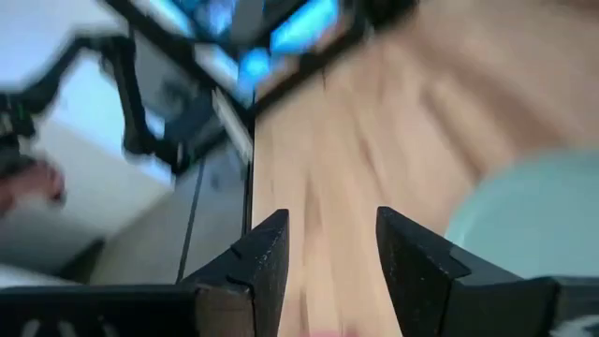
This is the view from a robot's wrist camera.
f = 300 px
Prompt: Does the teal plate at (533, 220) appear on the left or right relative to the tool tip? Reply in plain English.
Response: I'd say right.

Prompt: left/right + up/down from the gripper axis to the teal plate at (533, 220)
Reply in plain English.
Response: Shift 7.2 in right and 2.9 in down.

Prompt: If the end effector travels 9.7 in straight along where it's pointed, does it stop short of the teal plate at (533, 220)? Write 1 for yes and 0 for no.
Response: 0

